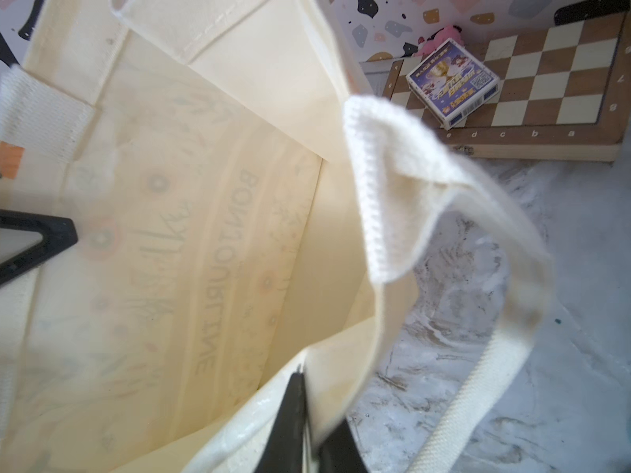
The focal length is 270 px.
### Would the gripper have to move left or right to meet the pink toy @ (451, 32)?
Hmm, right.

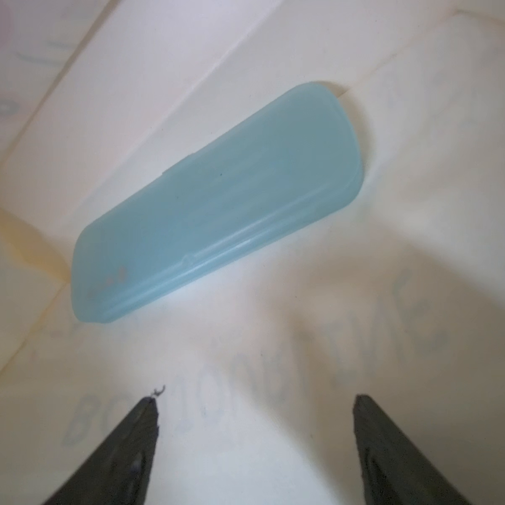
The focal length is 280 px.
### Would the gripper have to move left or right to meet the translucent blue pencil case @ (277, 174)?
Hmm, right.

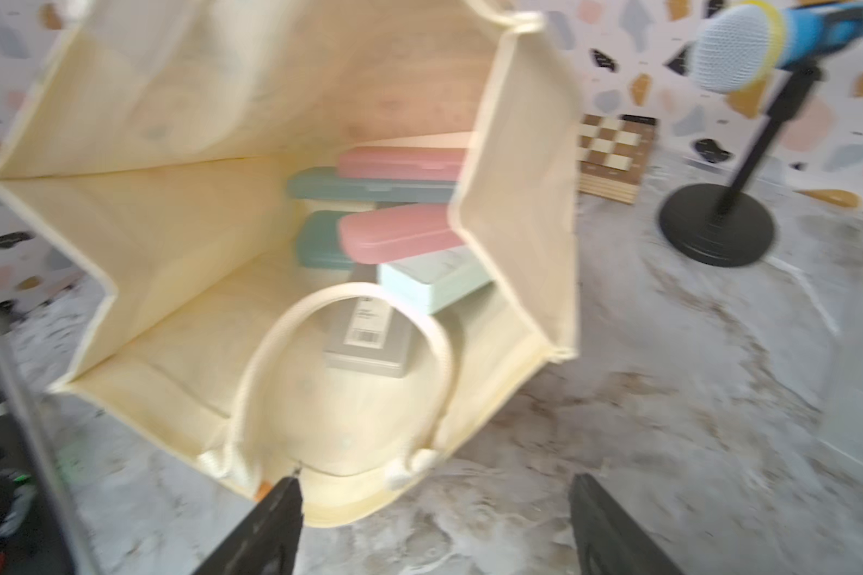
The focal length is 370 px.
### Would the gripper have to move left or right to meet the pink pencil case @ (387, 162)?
Hmm, left.

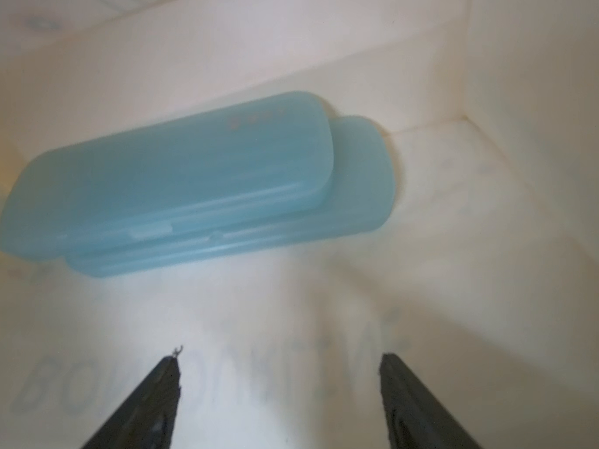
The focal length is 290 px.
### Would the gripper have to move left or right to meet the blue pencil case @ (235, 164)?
Hmm, left.

